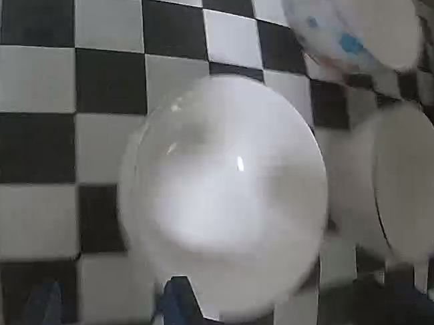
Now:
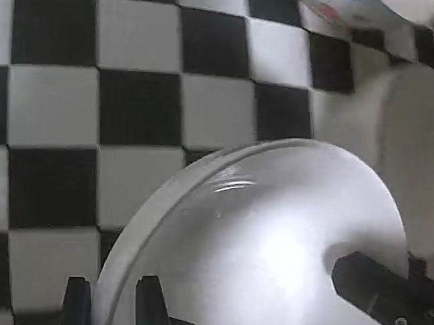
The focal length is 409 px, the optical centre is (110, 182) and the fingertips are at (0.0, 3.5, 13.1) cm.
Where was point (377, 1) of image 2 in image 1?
[369, 54]
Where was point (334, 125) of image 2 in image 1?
[335, 157]
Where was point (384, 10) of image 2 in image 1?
[375, 61]
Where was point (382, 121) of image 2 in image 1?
[377, 156]
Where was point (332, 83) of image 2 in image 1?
[332, 122]
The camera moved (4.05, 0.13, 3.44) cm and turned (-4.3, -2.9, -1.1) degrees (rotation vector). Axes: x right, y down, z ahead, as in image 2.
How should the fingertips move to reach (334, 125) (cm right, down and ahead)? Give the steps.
In image 1: (335, 157)
Lens distortion: too large to triangulate
Depth by eye ≈ 23.6 cm
Right of the camera ≈ 14.6 cm
Down from the camera ≈ -3.7 cm
Offset = (right, down, depth) − fingertips = (14.6, -3.7, 23.6) − (0.0, 3.5, 13.1) = (14.6, -7.2, 10.5) cm
Between the fingers? no
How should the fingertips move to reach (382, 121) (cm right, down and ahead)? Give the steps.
In image 1: (377, 156)
Lens distortion: too large to triangulate
Depth by eye ≈ 17.1 cm
Right of the camera ≈ 13.6 cm
Down from the camera ≈ -3.1 cm
Offset = (right, down, depth) − fingertips = (13.6, -3.1, 17.1) − (0.0, 3.5, 13.1) = (13.6, -6.6, 4.0) cm
Between the fingers? no
